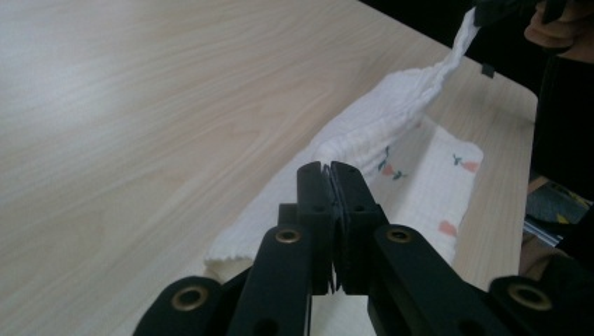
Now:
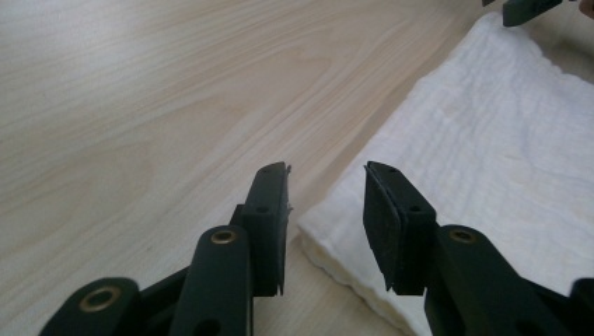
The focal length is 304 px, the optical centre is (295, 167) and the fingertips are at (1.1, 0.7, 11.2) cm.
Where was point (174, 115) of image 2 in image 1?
[125, 187]
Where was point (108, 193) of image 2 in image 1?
[66, 254]
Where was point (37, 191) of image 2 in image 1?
[7, 257]
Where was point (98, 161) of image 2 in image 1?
[59, 229]
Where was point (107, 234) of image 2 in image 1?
[63, 287]
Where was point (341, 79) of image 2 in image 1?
[266, 147]
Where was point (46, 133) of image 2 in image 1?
[17, 210]
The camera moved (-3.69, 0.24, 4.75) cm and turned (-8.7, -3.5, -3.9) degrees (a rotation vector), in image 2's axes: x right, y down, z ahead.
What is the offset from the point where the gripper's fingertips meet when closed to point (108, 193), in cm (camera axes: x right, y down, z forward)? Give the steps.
Match in image 1: (66, 254)
Lens distortion: small, but the parallax is too slight for a reliable depth
Depth by eye ≈ 12.9 cm
Right of the camera = (x - centre x) × depth / focal length = (108 - 295) × 12.9 / 304 = -7.9 cm
Down from the camera = (y - centre y) × depth / focal length = (193 - 167) × 12.9 / 304 = 1.1 cm
From the fingertips = (right, down, depth) - fingertips = (-7.9, 1.1, 12.9) - (1.1, 0.7, 11.2) = (-9.0, 0.4, 1.7) cm
If I closed now, would that point be between the fingertips? no
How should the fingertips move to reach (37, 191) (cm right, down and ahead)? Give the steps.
Match in image 1: (7, 257)
Lens distortion: small
Without the rotation = (7, 257) rotated by (8.7, 3.5, 3.9) degrees = (44, 188)
Shift in x = 44 - 37 = 7 px, too small to triangulate
Depth by eye ≈ 12.3 cm
Right of the camera ≈ -10.6 cm
Down from the camera ≈ 1.0 cm
From the fingertips = (right, down, depth) - fingertips = (-10.6, 1.0, 12.3) - (1.1, 0.7, 11.2) = (-11.7, 0.3, 1.1) cm
If I closed now, would that point be between the fingertips? no
